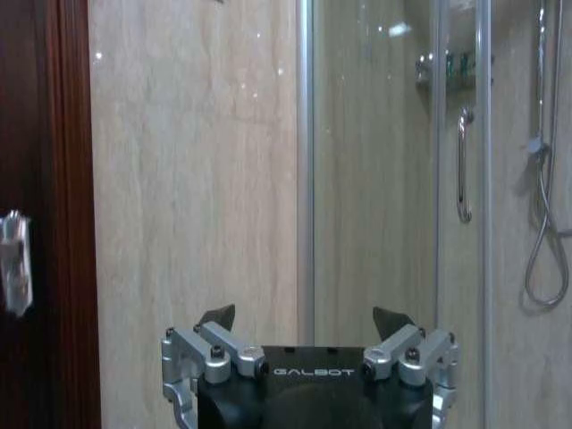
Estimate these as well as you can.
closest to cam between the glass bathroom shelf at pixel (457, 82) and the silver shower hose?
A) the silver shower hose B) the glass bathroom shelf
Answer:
B) the glass bathroom shelf
